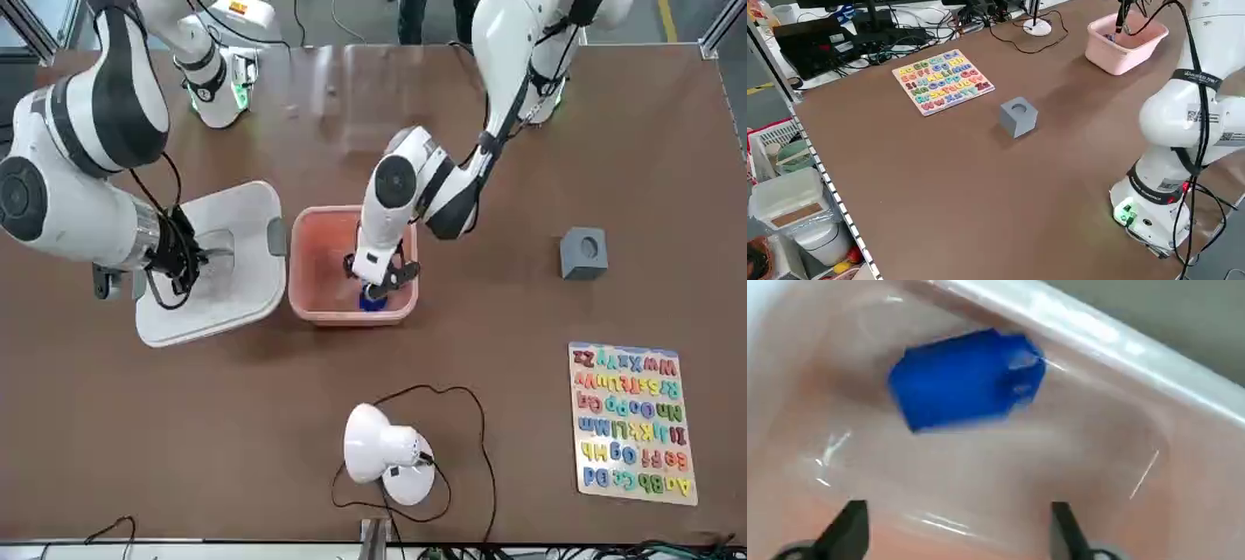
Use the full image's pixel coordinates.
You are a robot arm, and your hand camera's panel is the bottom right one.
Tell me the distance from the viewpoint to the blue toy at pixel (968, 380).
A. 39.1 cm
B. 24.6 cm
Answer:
B
